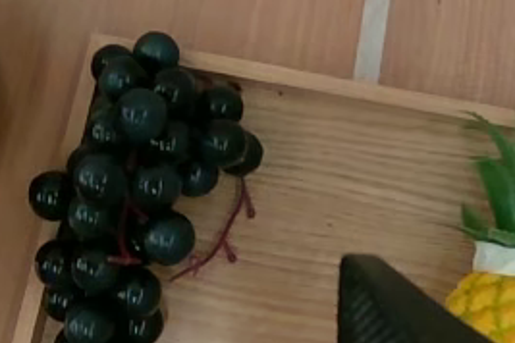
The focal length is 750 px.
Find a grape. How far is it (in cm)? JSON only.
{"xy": [49, 187], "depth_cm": 31.3}
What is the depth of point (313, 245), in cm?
33.9
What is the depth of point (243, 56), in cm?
37.3
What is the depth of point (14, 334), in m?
0.325
